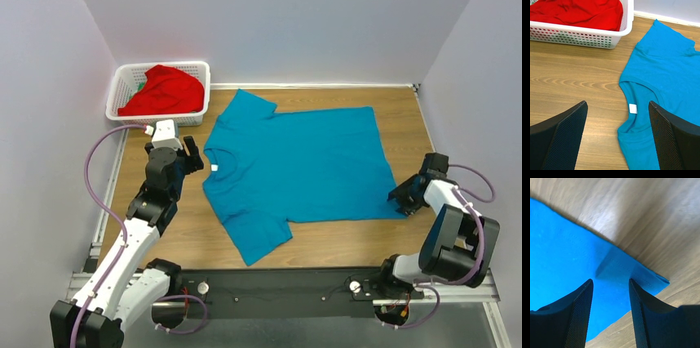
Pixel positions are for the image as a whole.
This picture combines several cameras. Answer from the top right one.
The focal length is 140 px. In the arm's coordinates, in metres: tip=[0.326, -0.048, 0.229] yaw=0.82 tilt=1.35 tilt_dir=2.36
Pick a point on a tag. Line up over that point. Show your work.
Tag: at (632, 108)
Going straight down, the gripper lands at: (607, 134)
Error right in the image ≈ 0.063 m
Error up in the image ≈ 0.064 m
Image right, in the arm's axes = (cos(yaw), sin(yaw)) = (cos(0.82), sin(0.82)) = (0.682, 0.731)
Image up, in the arm's axes = (-sin(yaw), cos(yaw)) = (-0.731, 0.682)
Move = error right × image right + error up × image up = 0.063 × (0.682, 0.731) + 0.064 × (-0.731, 0.682) = (-0.004, 0.090) m
New position = tip + move = (0.326, -0.048) + (-0.004, 0.090) = (0.322, 0.042) m
Distance to move = √((-0.004)² + 0.090²) = 0.090 m
Lined up before the move (within 0.02 m)? 0.090 ≥ 0.02, so no
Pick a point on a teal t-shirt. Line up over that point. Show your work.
Teal t-shirt: at (678, 81)
Going straight down, the gripper lands at: (607, 134)
Error right in the image ≈ 0.211 m
Error up in the image ≈ 0.157 m
Image right, in the arm's axes = (cos(yaw), sin(yaw)) = (cos(0.82), sin(0.82)) = (0.682, 0.731)
Image up, in the arm's axes = (-sin(yaw), cos(yaw)) = (-0.731, 0.682)
Move = error right × image right + error up × image up = 0.211 × (0.682, 0.731) + 0.157 × (-0.731, 0.682) = (0.029, 0.261) m
New position = tip + move = (0.326, -0.048) + (0.029, 0.261) = (0.355, 0.213) m
Distance to move = √(0.029² + 0.261²) = 0.263 m
Lined up before the move (within 0.02 m)? 0.263 ≥ 0.02, so no
